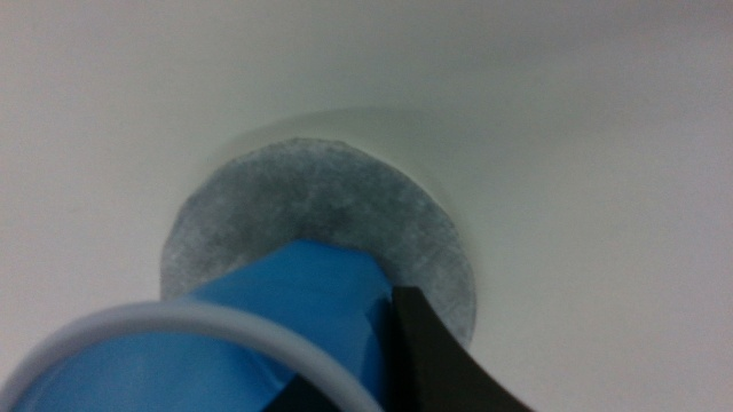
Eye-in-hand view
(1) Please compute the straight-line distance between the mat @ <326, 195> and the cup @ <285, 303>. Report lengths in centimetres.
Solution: From the mat @ <326, 195> to the cup @ <285, 303> it is 3.0 centimetres.
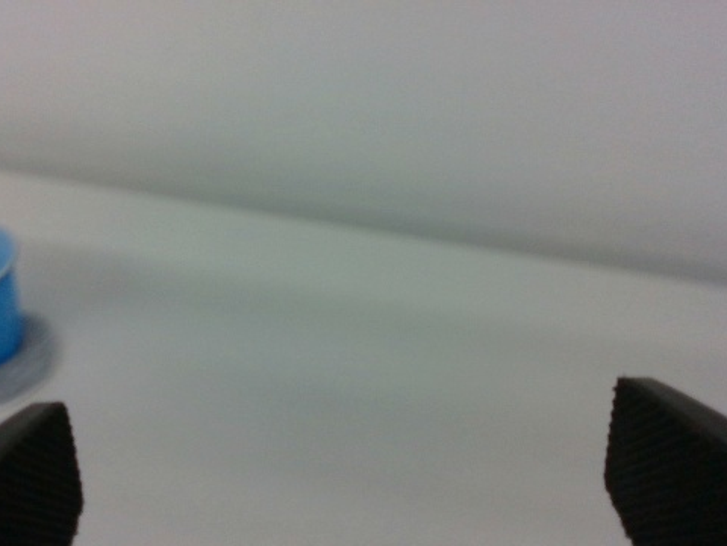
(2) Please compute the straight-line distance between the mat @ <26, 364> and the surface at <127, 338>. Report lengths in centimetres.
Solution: From the mat @ <26, 364> to the surface at <127, 338> it is 6.8 centimetres.
